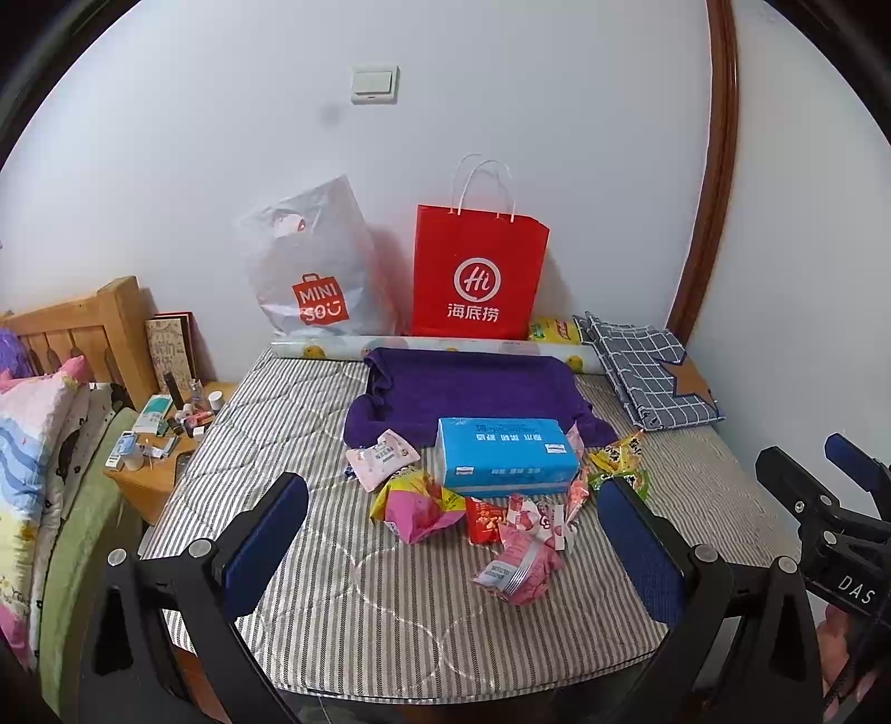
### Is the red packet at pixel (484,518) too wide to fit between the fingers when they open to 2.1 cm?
Yep.

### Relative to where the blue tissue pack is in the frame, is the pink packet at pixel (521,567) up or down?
Down.

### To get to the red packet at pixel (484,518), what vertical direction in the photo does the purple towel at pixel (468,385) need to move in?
Down.

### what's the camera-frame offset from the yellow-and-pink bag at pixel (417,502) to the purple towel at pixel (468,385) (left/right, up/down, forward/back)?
5.9 cm to the right, 10.1 cm up, 28.4 cm forward.

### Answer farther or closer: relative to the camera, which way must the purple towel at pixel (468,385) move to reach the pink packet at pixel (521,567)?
Closer.

